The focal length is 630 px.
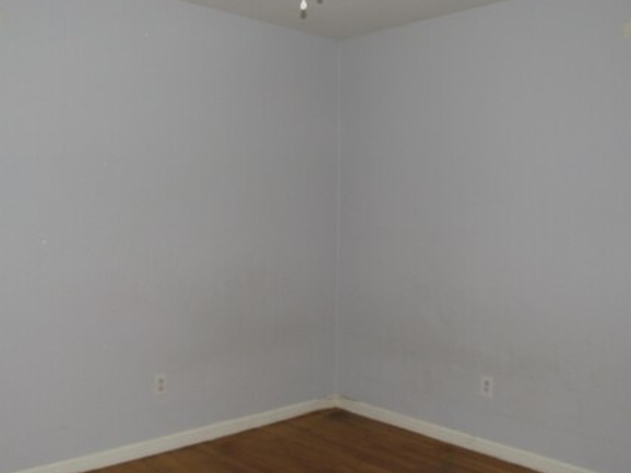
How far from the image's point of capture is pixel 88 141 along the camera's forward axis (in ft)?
10.8

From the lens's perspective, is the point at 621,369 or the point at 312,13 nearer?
the point at 621,369

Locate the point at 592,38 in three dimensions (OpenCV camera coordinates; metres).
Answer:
(1.41, -1.00, 3.25)

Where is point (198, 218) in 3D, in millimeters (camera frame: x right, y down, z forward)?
(-701, -105, 3767)

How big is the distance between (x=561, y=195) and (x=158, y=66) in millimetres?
2321

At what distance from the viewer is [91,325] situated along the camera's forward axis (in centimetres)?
334

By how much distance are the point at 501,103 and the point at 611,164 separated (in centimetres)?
73

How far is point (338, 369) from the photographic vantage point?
4.56 metres

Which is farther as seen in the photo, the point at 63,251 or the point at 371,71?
the point at 371,71

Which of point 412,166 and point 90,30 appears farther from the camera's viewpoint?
point 412,166

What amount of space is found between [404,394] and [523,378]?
0.87m

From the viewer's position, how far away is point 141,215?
3510 millimetres

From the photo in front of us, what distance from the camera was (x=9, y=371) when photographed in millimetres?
3067

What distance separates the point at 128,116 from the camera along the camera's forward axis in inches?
136

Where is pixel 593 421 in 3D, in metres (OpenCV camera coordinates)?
(1.43, 0.95, 3.25)

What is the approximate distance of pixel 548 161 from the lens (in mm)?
3426

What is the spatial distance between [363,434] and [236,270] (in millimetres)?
1324

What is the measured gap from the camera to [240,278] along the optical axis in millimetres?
3986

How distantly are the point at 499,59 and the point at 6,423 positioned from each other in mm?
3257

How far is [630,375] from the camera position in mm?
3122

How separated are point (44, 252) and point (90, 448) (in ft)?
3.55
